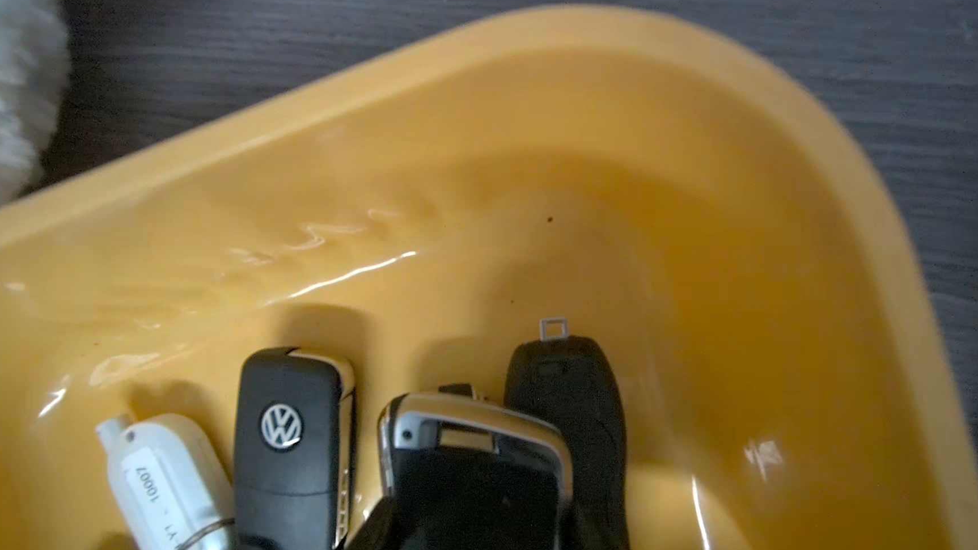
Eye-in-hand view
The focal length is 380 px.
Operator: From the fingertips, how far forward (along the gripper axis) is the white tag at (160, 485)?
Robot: About 1.8cm along the axis.
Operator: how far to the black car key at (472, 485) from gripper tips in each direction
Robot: 0.5cm to the left, 2.1cm up and 0.9cm back to get there.
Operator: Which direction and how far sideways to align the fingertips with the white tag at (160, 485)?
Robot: Something like 10.5cm to the left.
